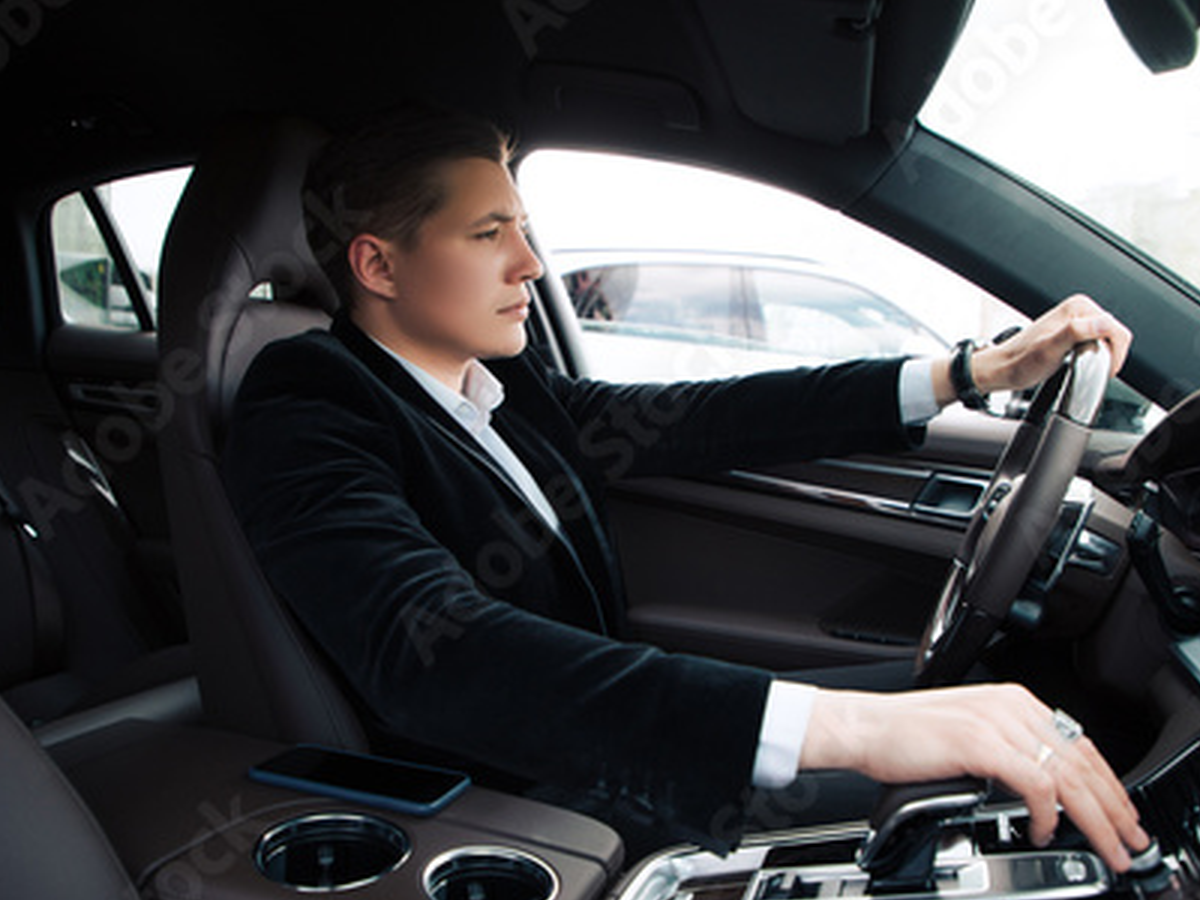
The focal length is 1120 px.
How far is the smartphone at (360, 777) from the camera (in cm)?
119.2
